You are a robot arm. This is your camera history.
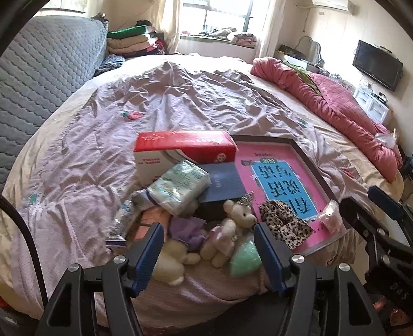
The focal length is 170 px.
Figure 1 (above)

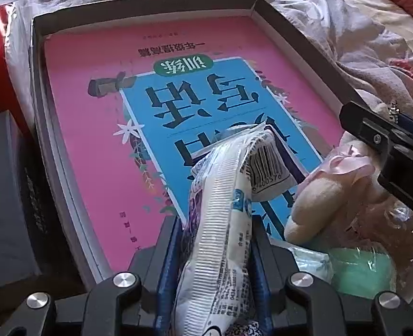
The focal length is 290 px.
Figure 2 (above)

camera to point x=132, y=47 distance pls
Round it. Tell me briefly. Roughly 9 inches.
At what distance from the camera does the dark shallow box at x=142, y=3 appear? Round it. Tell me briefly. The dark shallow box at x=142, y=3 sits about 9 inches away.
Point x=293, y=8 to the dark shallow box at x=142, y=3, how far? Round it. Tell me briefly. I'd say 8 inches.
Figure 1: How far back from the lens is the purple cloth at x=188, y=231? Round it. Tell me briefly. It's about 8 inches away.
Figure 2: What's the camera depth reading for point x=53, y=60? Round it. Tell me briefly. It's 7 inches away.
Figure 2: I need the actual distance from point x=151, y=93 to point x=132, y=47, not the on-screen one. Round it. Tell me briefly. ~2 inches
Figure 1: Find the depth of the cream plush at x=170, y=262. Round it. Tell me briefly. Close to 7 inches.
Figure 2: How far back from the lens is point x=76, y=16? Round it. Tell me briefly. Depth: 8 inches.
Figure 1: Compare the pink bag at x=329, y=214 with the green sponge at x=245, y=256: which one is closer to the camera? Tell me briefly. The green sponge is nearer the lens.
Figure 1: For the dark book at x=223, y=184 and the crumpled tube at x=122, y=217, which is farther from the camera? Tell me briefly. The dark book is farther.
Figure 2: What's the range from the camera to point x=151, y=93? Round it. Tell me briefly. I'd say 8 inches.
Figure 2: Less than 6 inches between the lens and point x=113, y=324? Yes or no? yes
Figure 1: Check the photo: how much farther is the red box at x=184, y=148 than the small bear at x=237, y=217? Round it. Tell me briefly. About 2 inches.
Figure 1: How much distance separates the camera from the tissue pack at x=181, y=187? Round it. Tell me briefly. I'd estimate 9 inches.
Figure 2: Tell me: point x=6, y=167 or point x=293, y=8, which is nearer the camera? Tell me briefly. Point x=6, y=167, by the look of it.
